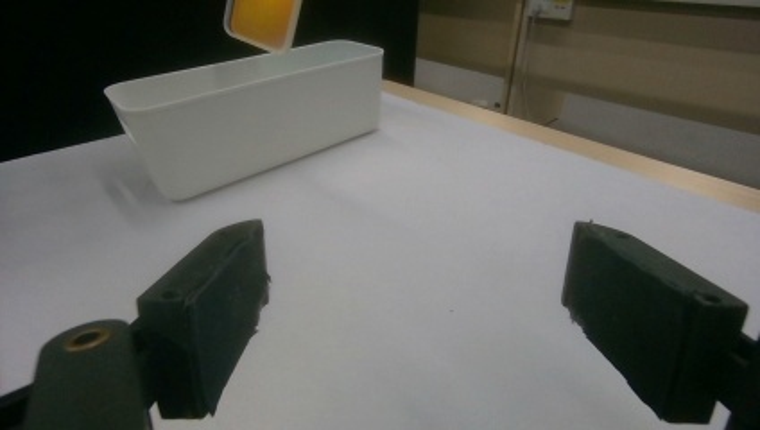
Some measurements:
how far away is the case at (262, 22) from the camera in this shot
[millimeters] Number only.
372
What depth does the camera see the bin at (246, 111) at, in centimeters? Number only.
36.6
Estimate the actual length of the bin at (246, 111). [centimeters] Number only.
25.7
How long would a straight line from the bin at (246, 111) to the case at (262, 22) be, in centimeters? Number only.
8.9
